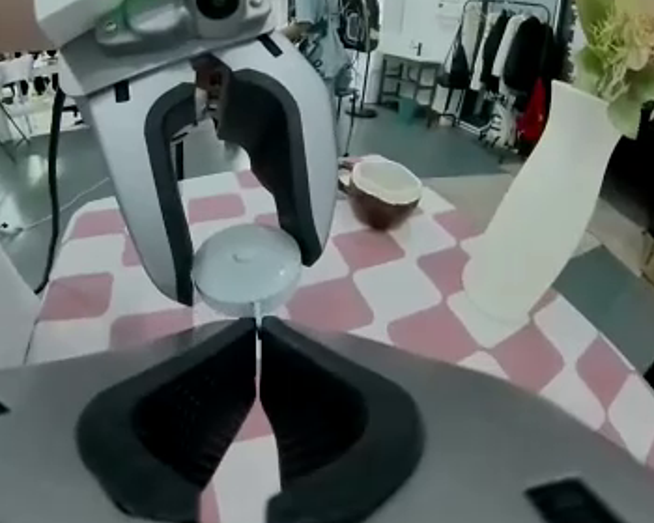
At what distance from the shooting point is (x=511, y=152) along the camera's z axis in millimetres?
2530

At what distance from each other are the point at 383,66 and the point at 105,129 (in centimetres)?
395.8

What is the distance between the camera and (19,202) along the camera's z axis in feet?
4.103

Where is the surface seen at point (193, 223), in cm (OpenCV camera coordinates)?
(-18.1, -4.7, 35.6)

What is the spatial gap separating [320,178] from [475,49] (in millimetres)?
3421

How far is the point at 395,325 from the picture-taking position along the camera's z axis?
0.297 metres

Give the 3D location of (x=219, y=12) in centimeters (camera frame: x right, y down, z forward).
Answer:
(-3.9, -9.7, 7.8)

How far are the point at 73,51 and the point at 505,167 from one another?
3030mm

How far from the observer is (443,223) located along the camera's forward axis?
0.430 metres

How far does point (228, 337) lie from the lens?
10.2cm

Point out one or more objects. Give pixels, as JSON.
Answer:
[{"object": "flower vase", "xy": [535, 215]}]

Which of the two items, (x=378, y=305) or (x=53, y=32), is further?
(x=378, y=305)

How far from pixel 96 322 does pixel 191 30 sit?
28.3 cm

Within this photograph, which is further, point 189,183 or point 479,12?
point 479,12

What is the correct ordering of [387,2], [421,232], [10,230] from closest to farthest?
[421,232] → [10,230] → [387,2]

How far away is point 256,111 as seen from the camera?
0.119 m

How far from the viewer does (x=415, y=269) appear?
0.355 m

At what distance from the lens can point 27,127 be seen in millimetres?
1767
